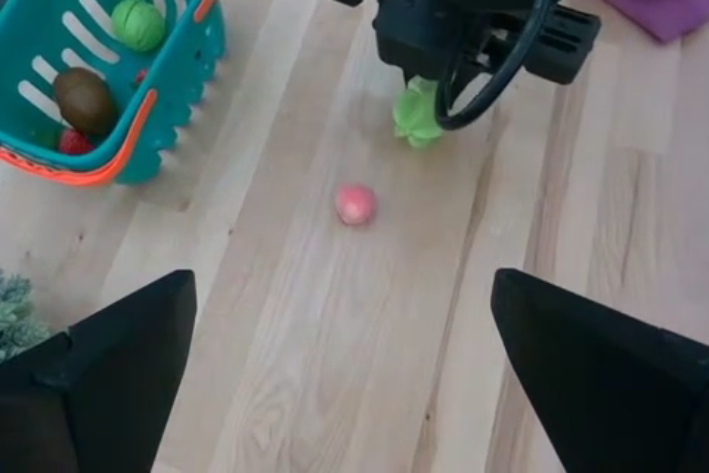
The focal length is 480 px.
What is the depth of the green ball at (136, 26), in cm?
45.0
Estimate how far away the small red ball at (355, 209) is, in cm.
38.4
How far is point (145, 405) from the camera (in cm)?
8.1
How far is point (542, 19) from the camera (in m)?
0.208
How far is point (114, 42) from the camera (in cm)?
48.2
